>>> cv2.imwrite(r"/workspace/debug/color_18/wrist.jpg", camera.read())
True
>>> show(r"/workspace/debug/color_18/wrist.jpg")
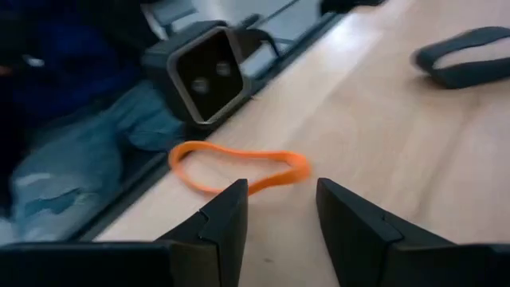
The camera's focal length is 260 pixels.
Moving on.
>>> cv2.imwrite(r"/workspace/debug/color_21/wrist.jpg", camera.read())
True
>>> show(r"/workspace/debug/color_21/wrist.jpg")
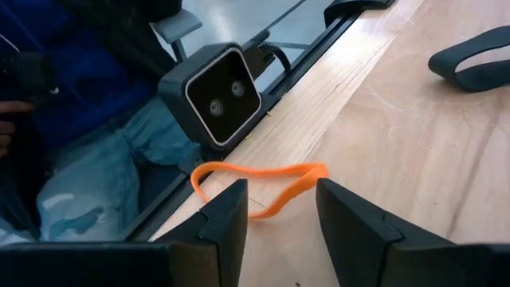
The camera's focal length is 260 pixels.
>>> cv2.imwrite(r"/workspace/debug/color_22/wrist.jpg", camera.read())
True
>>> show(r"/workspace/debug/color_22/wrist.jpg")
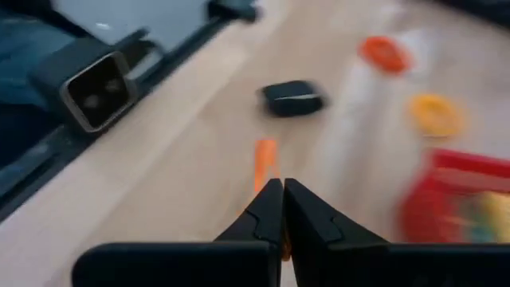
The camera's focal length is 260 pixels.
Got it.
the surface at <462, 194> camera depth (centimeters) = 15.0
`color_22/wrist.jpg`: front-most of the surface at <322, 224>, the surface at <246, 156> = surface at <322, 224>
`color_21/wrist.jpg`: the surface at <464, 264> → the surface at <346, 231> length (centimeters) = 4.0
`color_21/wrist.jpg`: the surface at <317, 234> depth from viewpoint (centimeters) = 12.8
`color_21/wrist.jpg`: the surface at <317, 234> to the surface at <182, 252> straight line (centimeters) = 10.3
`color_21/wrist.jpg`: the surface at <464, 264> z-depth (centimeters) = 3.9
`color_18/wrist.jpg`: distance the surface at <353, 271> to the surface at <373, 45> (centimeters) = 15.5
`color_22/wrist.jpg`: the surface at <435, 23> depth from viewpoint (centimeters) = 34.8
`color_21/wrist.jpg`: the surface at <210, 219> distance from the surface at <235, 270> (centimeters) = 2.3
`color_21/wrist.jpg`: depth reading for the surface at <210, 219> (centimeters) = 6.9
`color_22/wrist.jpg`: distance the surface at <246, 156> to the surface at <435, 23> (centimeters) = 34.6
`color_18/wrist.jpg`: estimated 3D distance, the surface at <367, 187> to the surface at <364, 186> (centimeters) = 0.1
